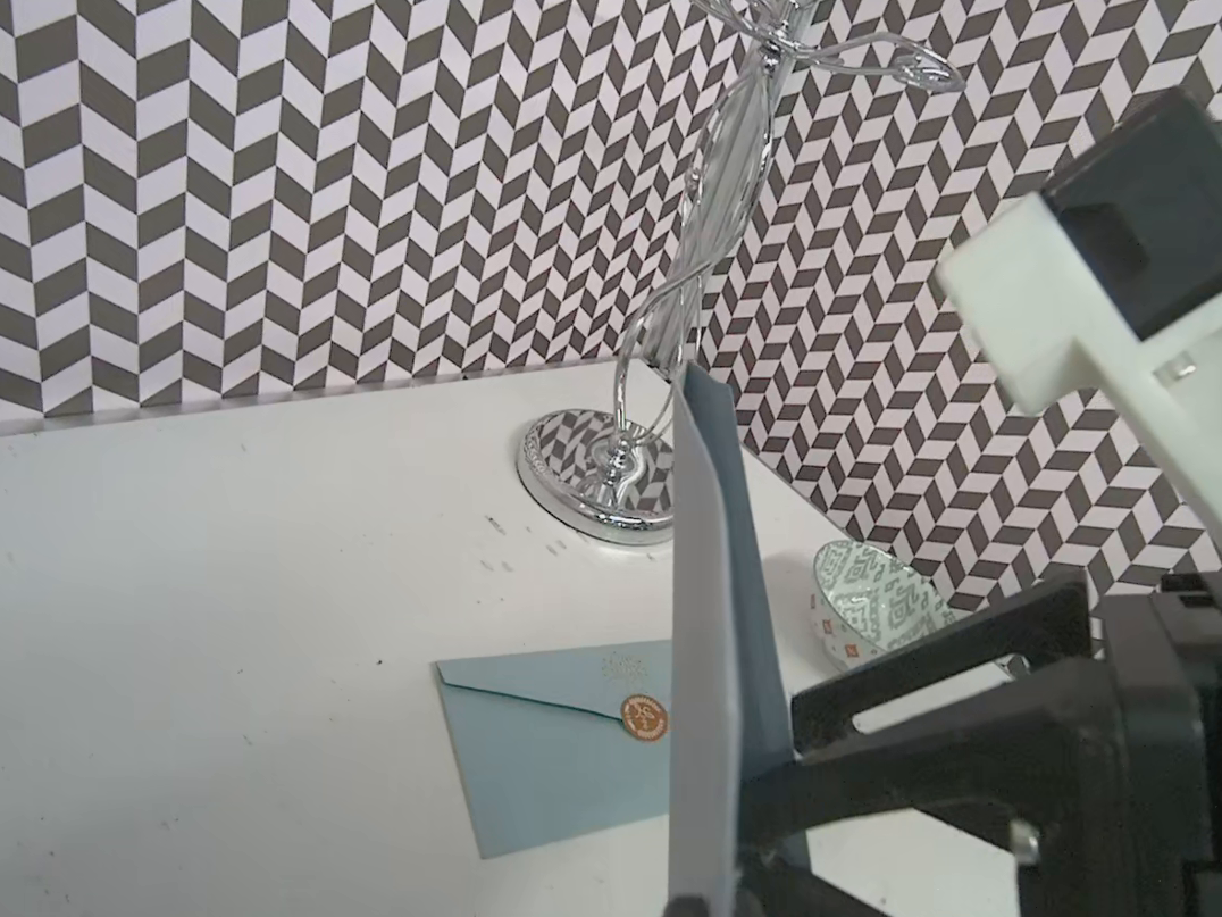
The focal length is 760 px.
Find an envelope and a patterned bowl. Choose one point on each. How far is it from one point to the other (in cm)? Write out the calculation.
Envelope: at (565, 777), depth ≈ 40.2 cm
Patterned bowl: at (875, 607), depth ≈ 55.8 cm
Offset across the image ≈ 21.4 cm
Depth offset = 55.8 - 40.2 = 15.6 cm
Distance = √(offset across the image² + depth offset²) = √(21.4² + 15.6²) = 26.5 cm
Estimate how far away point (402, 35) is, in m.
0.486
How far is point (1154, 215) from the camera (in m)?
0.124
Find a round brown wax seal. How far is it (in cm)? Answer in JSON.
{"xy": [641, 710], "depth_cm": 45.5}
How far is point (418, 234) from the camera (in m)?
0.576
